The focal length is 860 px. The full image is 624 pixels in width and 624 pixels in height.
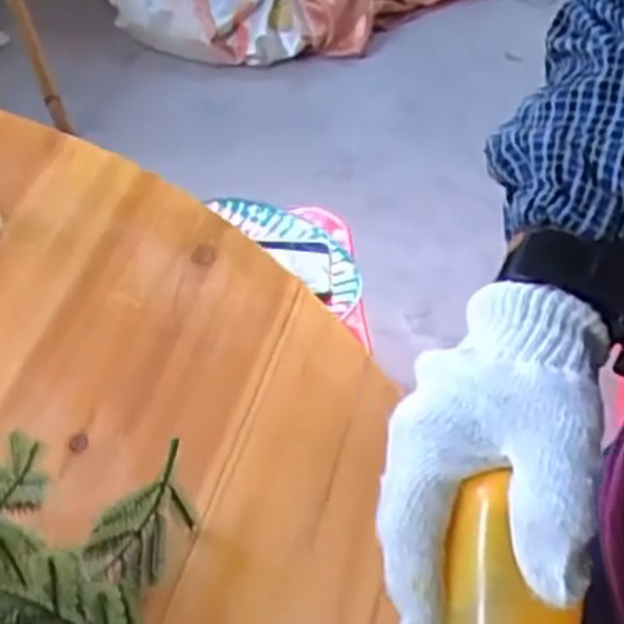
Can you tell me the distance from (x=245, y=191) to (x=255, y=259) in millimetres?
1927

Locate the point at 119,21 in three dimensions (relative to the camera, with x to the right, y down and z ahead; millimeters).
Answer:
(-463, -700, 2032)

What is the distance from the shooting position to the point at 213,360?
49.1 centimetres

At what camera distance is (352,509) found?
16.40 inches

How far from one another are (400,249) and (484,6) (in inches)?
33.64

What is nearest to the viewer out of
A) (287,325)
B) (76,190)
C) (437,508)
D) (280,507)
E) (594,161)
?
(437,508)

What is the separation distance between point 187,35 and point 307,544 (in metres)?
1.814

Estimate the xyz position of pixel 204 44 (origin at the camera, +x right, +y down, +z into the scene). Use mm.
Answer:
(-257, -636, 2026)

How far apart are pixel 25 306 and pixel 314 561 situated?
26.2 cm

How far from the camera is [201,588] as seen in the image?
41.1 cm

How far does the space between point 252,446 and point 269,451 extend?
0.034 ft

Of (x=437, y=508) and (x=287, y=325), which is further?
(x=287, y=325)

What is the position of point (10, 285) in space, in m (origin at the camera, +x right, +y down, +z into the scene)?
(-0.195, -0.017, 0.543)

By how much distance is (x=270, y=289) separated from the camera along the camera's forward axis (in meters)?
0.514

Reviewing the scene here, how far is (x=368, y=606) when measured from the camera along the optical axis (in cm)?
39.7

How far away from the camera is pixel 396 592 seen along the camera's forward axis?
32.8 centimetres

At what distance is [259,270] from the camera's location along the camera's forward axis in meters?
0.526

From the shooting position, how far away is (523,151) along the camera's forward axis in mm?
388

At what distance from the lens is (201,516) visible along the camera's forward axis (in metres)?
0.429

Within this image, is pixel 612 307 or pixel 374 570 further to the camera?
pixel 374 570

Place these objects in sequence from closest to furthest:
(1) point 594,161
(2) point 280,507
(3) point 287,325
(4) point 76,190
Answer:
1. (1) point 594,161
2. (2) point 280,507
3. (3) point 287,325
4. (4) point 76,190

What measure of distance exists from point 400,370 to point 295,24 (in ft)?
3.157

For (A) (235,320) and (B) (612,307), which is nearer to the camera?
(B) (612,307)
